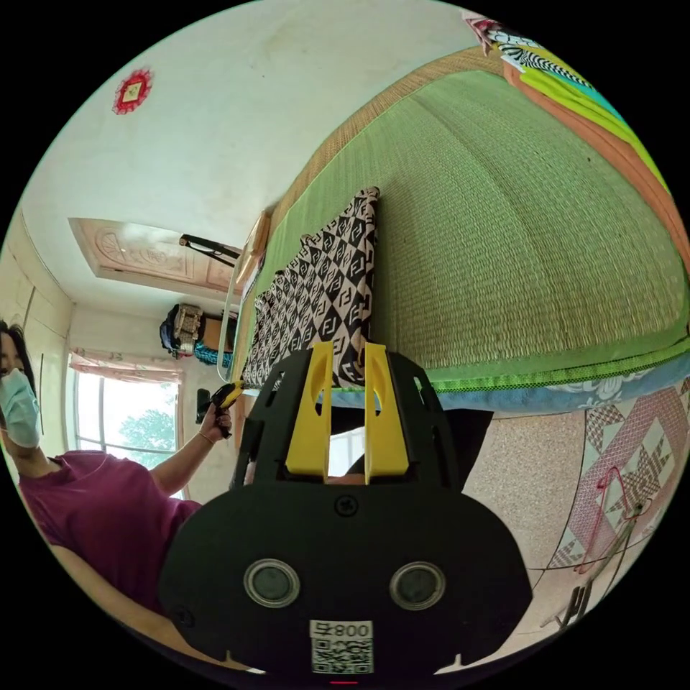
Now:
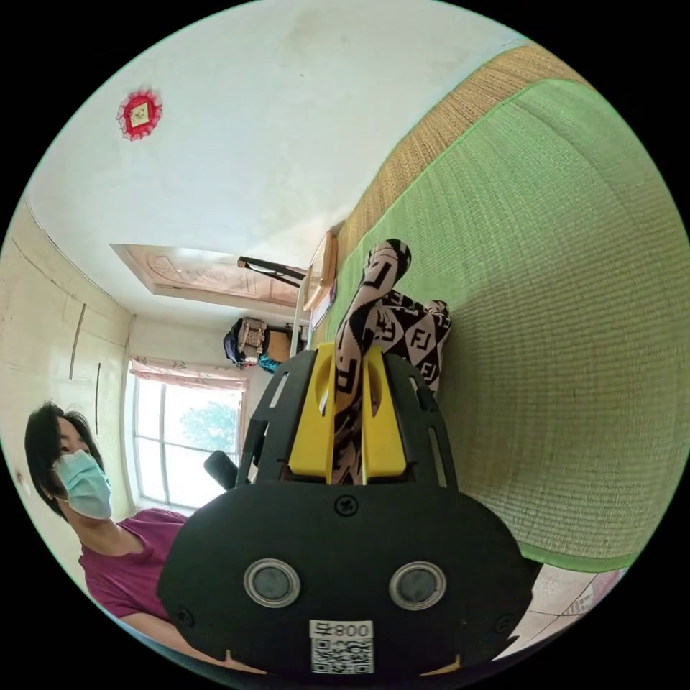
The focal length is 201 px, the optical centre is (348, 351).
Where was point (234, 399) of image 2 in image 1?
[171, 392]
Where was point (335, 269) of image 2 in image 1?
[265, 242]
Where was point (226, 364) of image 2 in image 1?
[162, 355]
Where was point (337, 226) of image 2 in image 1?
[271, 207]
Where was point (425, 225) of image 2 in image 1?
[329, 190]
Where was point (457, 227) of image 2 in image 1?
[346, 185]
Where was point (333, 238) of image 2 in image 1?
[266, 218]
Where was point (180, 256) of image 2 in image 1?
[127, 234]
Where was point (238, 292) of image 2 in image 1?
[176, 275]
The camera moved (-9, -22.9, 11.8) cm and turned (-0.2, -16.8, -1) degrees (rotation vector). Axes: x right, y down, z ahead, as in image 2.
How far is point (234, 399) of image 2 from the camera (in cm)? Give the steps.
Same point in image 1: (171, 392)
Lens distortion: too large to triangulate
Estimated depth ~ 352.5 cm
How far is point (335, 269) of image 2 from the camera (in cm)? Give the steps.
Same point in image 1: (265, 242)
Lens distortion: too large to triangulate
Estimated depth ~ 108.9 cm
